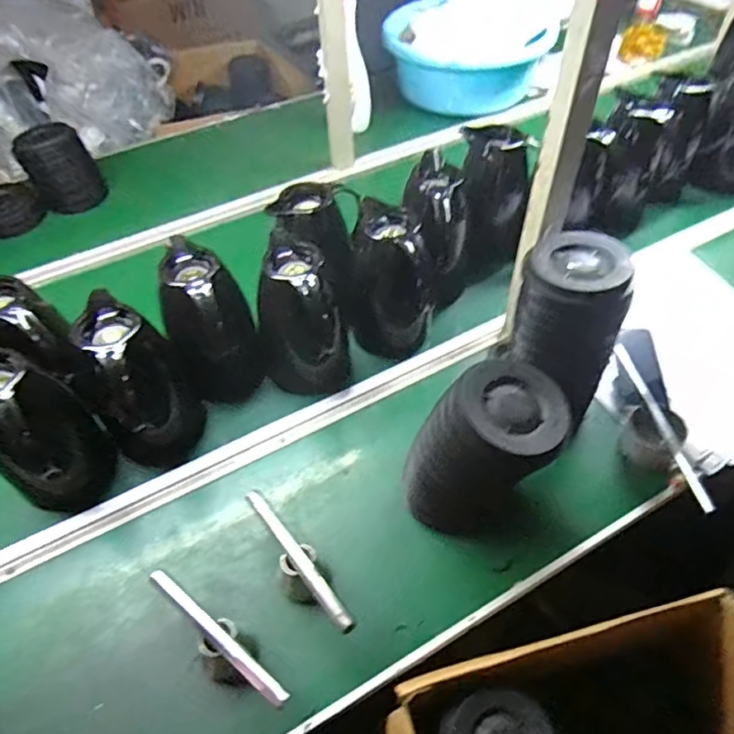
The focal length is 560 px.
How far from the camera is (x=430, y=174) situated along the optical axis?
883 millimetres

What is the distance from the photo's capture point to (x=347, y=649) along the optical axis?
1.950 ft

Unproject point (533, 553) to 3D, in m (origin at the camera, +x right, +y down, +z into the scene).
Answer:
(0.201, 0.226, 0.651)

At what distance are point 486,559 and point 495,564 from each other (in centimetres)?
1.3

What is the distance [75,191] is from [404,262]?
796 mm

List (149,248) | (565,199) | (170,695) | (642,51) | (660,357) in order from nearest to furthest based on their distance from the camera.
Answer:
(170,695)
(565,199)
(660,357)
(149,248)
(642,51)

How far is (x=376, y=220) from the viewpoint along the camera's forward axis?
31.99 inches

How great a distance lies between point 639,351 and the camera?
2.748ft

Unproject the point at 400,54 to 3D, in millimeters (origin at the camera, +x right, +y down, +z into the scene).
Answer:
(76, -699, 1359)

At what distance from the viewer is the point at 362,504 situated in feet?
2.36

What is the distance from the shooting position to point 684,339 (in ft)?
2.85

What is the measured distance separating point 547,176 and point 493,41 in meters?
0.91

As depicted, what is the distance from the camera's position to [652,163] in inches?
40.22

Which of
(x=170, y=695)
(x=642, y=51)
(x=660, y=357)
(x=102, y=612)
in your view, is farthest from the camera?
(x=642, y=51)

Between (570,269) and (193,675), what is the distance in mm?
604

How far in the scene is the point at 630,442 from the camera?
2.417 feet

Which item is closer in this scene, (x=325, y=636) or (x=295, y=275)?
(x=325, y=636)

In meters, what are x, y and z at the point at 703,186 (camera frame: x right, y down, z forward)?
(0.656, -0.347, 1.125)

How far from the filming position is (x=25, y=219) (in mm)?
1152

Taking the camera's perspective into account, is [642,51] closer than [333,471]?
No

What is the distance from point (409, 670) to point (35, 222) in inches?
43.31

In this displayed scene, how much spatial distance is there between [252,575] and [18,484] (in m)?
0.33

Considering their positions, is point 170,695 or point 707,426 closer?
point 170,695
